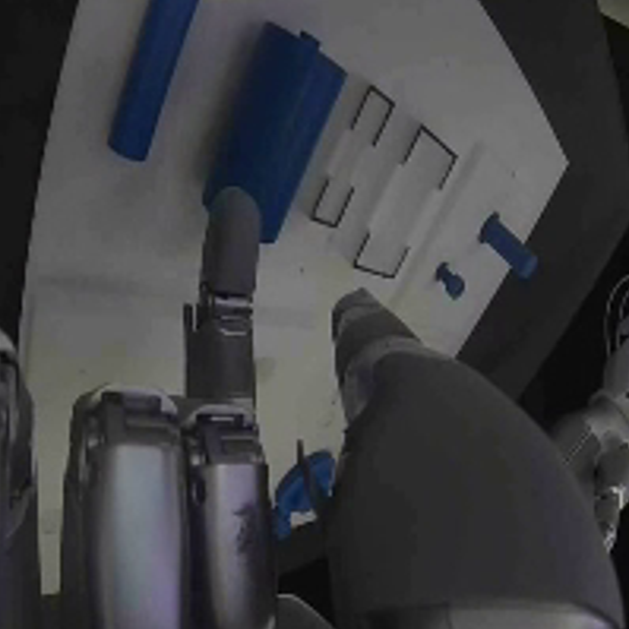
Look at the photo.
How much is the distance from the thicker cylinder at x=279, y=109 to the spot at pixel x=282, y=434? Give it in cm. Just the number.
20.1
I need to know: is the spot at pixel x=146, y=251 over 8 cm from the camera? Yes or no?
yes
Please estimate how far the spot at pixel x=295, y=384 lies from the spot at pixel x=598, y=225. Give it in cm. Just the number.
50.0
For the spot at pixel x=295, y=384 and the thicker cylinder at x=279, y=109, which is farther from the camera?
spot at pixel x=295, y=384
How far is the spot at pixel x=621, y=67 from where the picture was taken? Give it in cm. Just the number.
121.3
